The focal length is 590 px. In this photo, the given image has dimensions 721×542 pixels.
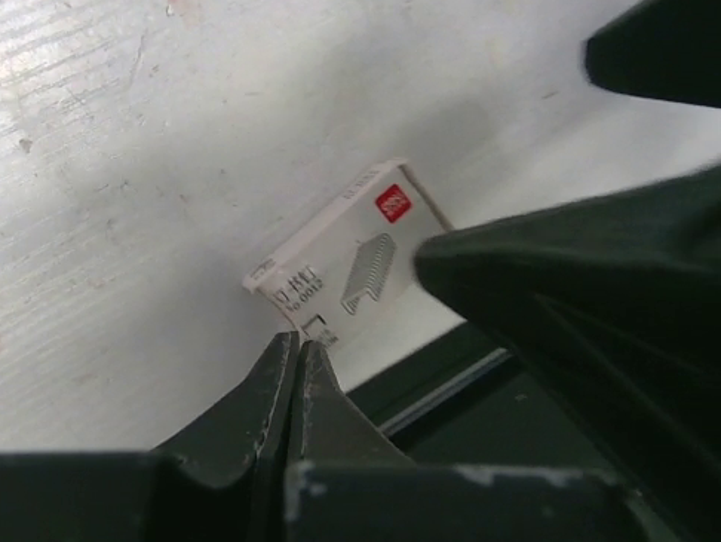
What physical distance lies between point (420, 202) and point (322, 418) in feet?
0.288

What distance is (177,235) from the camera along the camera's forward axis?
0.157 meters

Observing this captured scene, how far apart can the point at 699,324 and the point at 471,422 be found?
138 millimetres

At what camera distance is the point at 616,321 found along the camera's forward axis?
92mm

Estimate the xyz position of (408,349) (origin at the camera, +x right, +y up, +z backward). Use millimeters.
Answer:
(16, -26, -193)

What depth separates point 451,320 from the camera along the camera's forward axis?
197mm

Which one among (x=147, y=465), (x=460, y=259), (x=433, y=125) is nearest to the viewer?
(x=147, y=465)

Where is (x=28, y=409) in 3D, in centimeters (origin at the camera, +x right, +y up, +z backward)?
(-9.0, -3.7, -15.0)

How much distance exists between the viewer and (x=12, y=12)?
132 millimetres

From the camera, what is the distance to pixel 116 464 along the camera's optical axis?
32mm

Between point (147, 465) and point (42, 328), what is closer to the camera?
point (147, 465)

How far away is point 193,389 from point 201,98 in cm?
8.2

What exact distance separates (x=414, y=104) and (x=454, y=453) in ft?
0.398

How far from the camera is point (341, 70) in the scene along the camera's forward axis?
0.166 metres

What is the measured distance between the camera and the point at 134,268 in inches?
6.06

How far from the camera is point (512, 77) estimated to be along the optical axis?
18.8cm

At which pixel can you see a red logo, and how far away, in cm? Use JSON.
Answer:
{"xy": [393, 204], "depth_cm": 16.2}

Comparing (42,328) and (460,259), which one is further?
(42,328)
